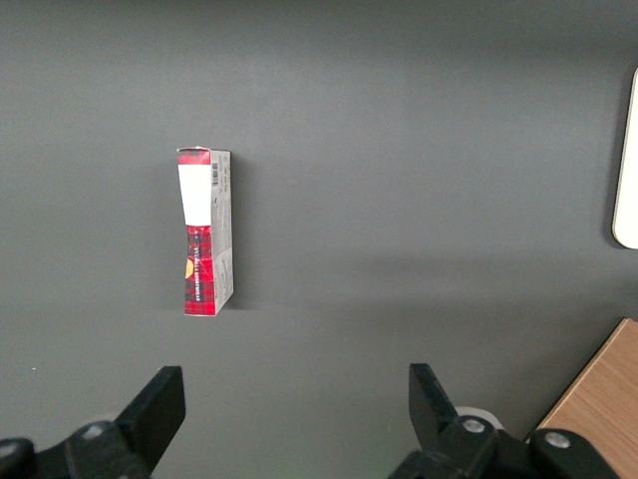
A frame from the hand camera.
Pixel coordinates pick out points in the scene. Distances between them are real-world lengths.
1. I'm wondering how far the point at column 390, row 163 is from the point at column 431, row 321. Answer in a sentence.
Going straight from the point at column 431, row 321 to the point at column 390, row 163 covers 24.5 cm.
2. camera to the point at column 315, row 146 distance pls
Answer in a sentence.
The camera's distance to the point at column 315, row 146 comes out to 52.5 cm.
3. Depth estimate for the point at column 160, row 94, please. Answer in a sentence.
The distance between the lens and the point at column 160, row 94 is 50.8 cm.
4. distance camera the point at column 16, row 370
Answer in a sentence.
In camera coordinates, the point at column 16, row 370 has a depth of 59.5 cm.
5. What's the distance from my viewpoint to the point at column 615, row 182? Answer in a sentence.
The depth of the point at column 615, row 182 is 53.7 cm.
6. From the camera, how far is the point at column 431, row 321? Answer in a sentence.
The point at column 431, row 321 lies at roughly 58.3 cm from the camera.
7. What depth would a depth sensor at the camera report for the point at column 160, row 323? Answer in a sentence.
The point at column 160, row 323 has a depth from the camera of 57.8 cm.
